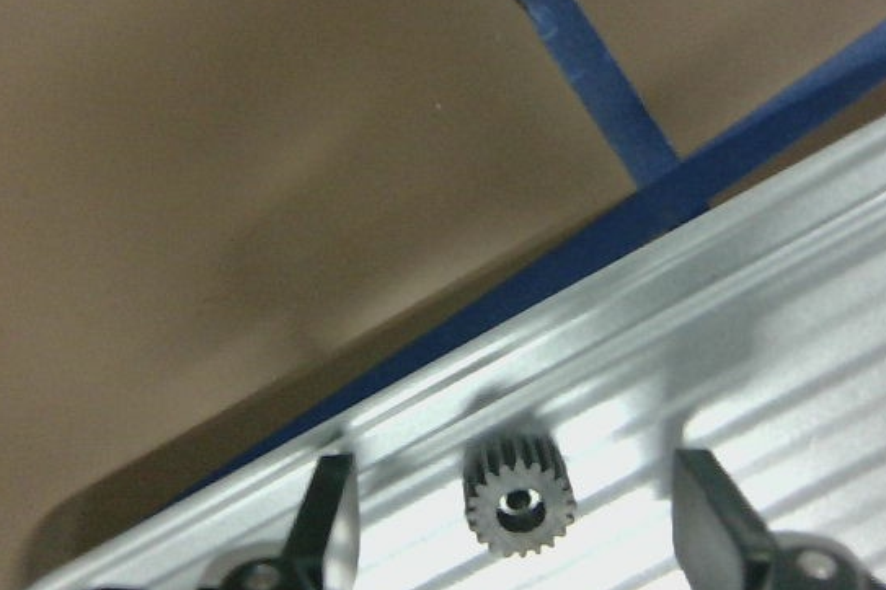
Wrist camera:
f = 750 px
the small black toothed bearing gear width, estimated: 2 centimeters
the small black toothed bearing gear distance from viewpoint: 15 centimeters
